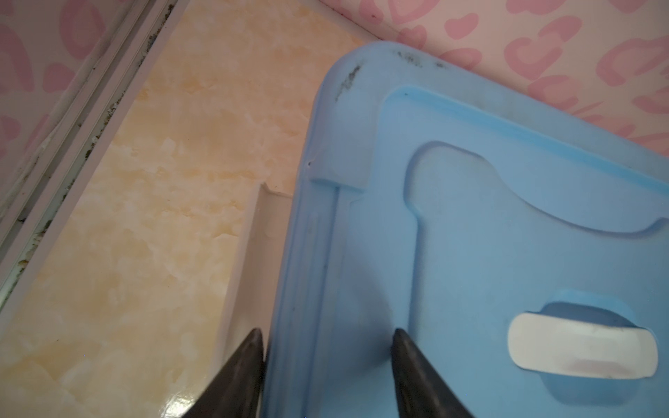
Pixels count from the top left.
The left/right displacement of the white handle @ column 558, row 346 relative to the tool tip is 11.5 cm to the right.
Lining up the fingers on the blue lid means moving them 7.2 cm to the right and 3.7 cm up.
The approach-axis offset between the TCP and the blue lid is 3.7 cm.
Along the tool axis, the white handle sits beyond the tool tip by 1.1 cm.
